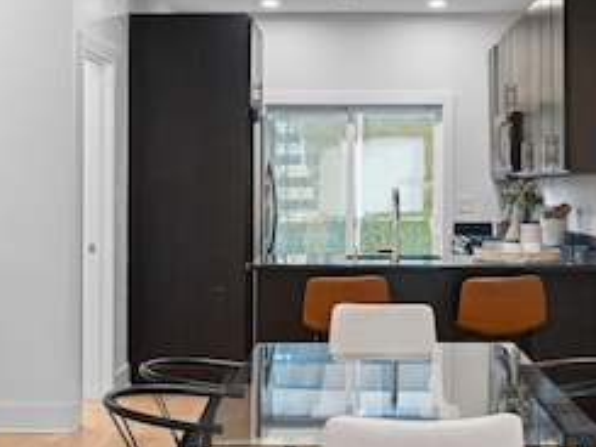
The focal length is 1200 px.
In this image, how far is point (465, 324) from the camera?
568 centimetres

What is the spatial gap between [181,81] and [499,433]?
5264 millimetres

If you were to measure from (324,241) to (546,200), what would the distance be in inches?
77.8

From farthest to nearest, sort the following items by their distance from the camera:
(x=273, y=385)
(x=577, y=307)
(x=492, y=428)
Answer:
(x=577, y=307), (x=273, y=385), (x=492, y=428)

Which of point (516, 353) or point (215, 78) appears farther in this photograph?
point (215, 78)

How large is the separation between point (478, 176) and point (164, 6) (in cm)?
278

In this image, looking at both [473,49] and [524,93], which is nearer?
[524,93]

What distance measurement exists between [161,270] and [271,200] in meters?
1.38

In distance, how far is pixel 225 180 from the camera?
7176 mm

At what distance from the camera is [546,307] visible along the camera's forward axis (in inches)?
227

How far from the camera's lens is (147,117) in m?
7.24

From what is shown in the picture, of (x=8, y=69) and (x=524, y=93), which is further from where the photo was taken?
(x=524, y=93)

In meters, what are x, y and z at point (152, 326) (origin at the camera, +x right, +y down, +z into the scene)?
(-0.88, 0.62, 7.25)

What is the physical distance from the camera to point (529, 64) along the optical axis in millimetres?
6936

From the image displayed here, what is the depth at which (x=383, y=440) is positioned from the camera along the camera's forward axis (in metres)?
2.20

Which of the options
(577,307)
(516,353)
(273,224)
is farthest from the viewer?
(273,224)

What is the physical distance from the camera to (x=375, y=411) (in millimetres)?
2920

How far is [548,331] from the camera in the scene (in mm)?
5911

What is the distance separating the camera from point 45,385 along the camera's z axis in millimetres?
6201

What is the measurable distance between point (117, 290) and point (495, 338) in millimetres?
2475

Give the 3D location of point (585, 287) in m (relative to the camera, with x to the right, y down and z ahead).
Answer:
(1.42, 0.32, 5.88)

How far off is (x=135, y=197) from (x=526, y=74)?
246cm

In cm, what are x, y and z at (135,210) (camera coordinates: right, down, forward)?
(-98, -8, 725)
